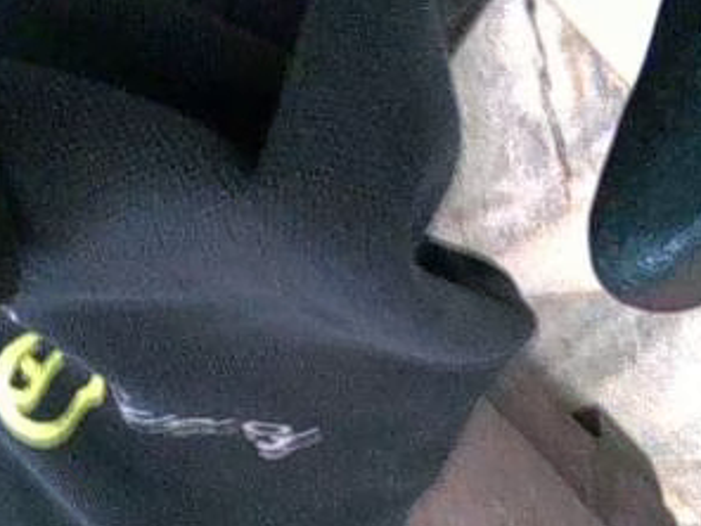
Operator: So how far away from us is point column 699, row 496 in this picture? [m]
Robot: Approximately 1.099m.
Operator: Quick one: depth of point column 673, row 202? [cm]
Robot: It's 8.6cm away.
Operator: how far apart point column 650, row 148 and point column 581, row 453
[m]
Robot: Looks like 0.864m.
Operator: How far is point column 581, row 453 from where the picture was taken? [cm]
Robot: The camera is 91.1cm from point column 581, row 453.
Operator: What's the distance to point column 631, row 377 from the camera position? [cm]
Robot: About 101.1cm.
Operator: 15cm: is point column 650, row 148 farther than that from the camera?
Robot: No
